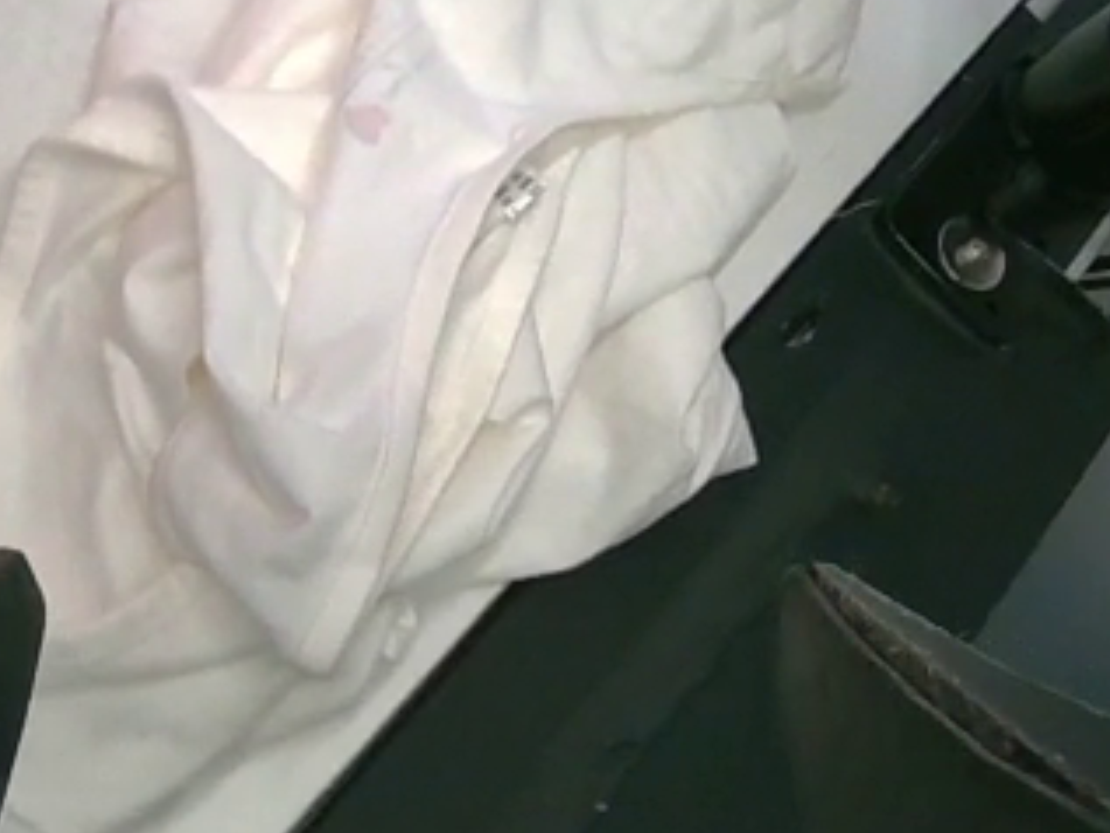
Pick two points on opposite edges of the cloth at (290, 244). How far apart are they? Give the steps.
Real size ≈ 22.1 cm
Edge pixels: (31, 164), (733, 381)
Size in the image = sqrt((733 - 31)^2 + (381 - 164)^2) = 735 px
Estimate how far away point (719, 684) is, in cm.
44.2
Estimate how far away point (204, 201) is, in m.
0.328
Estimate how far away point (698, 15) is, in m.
0.465
